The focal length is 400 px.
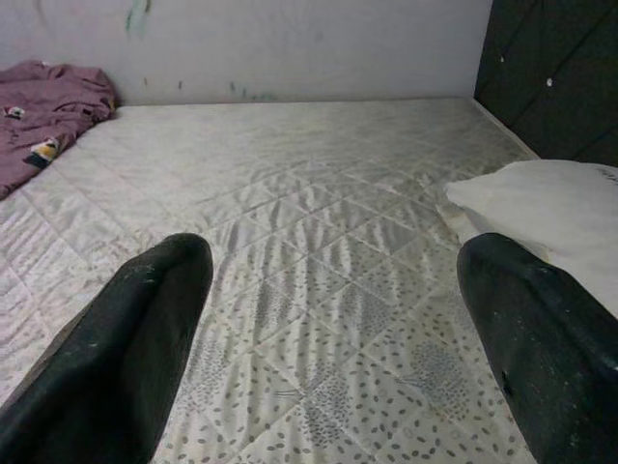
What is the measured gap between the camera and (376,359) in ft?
1.66

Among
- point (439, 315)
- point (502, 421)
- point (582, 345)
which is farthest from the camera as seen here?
point (439, 315)

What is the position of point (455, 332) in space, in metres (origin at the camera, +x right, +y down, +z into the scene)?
(0.198, 0.137, 0.547)

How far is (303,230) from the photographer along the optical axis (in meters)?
0.74

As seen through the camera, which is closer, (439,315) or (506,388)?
(506,388)

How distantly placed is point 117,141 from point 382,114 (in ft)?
2.64

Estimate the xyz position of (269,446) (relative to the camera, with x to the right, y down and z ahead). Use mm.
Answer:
(-48, 227, 418)

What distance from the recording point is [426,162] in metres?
0.96

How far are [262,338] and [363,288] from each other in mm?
178

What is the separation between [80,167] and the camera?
988 millimetres

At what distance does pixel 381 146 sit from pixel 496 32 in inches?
21.01

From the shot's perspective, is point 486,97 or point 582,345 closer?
point 582,345

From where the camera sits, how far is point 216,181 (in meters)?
0.91

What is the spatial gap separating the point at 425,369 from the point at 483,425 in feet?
0.28

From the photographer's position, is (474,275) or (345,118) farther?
(345,118)

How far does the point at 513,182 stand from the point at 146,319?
62.7 centimetres

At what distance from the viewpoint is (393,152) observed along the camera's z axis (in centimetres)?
101.8

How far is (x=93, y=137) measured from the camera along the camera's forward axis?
1.14m

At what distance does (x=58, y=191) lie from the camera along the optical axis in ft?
2.92

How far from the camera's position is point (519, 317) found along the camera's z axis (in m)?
0.07

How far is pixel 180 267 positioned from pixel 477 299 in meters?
0.07

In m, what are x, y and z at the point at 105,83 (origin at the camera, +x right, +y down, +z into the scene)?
(-0.705, -0.508, 1.306)

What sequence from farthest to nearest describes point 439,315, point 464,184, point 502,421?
1. point 464,184
2. point 439,315
3. point 502,421
